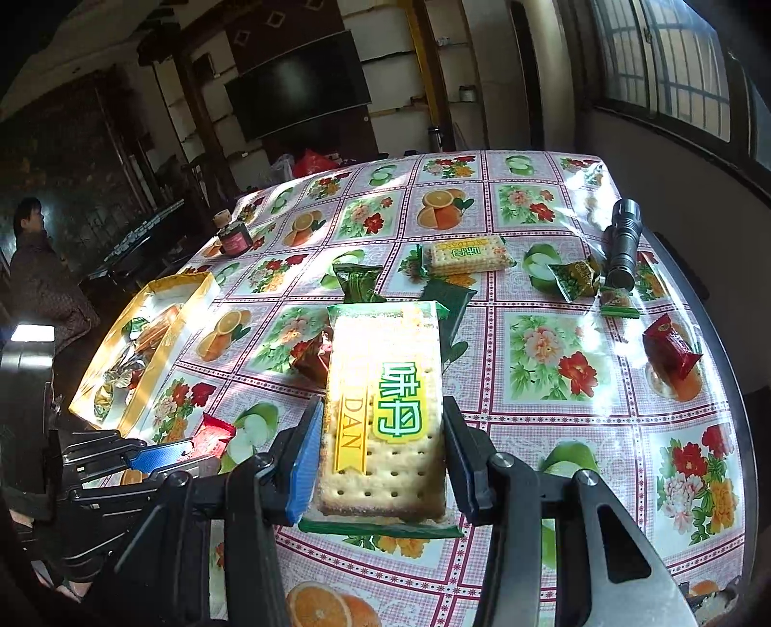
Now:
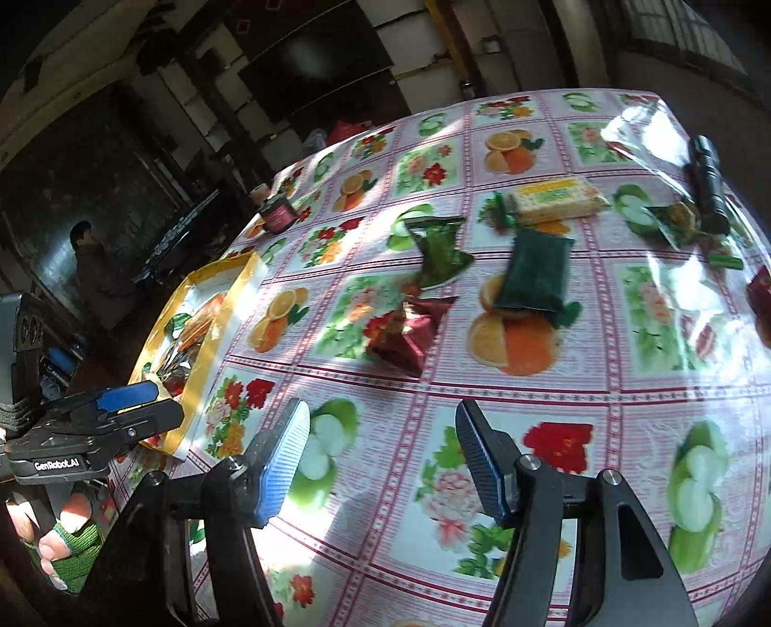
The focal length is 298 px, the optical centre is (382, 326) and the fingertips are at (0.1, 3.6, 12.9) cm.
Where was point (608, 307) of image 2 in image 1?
[492, 347]
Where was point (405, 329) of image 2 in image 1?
[319, 352]
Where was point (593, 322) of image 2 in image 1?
[476, 358]
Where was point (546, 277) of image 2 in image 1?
[440, 321]
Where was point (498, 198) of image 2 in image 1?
[419, 251]
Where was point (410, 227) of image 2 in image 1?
[338, 271]
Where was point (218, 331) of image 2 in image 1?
[171, 338]
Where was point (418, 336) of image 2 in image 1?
[329, 358]
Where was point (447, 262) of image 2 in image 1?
[363, 302]
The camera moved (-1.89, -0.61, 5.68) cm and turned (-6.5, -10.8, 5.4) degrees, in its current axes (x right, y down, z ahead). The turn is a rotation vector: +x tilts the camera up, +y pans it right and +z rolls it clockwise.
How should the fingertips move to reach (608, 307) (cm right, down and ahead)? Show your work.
Same point in image 1: (492, 347)
Lens distortion: too large to triangulate
Depth by eye ≈ 15.8 cm
Right of the camera ≈ 15.3 cm
Down from the camera ≈ -1.2 cm
From the fingertips = (right, down, depth) - fingertips = (15.3, -1.2, 15.8) - (0.1, 3.6, 12.9) = (15.2, -4.8, 2.9) cm
Is that point where the fingertips would close? no
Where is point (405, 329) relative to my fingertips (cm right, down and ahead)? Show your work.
Same point in image 1: (319, 352)
Lens distortion: small
Without the rotation = (319, 352) rotated by (6.5, 10.8, -5.4) degrees = (377, 321)
Shift in x = 377 - 405 = -28 px
Pixels from centre = 377 - 382 = -5 px
Depth = (focal length × move right - pixels from centre × move ahead) / shift = (298 × (-1.89) - (-5) × 5.68) / (-28) = (-563.22 - (-28.4)) / (-28) = -534.82 / (-28) = 19.1 cm
Right of the camera = (x - centre x) × depth / focal length = (405 - 382) × 19.1 / 298 = 1.5 cm
Down from the camera = (y - centre y) × depth / focal length = (329 - 326) × 19.1 / 298 = 0.2 cm
From the fingertips = (right, down, depth) - fingertips = (1.5, 0.2, 19.1) - (0.1, 3.6, 12.9) = (1.4, -3.4, 6.2) cm
Is that point where the fingertips would close? no
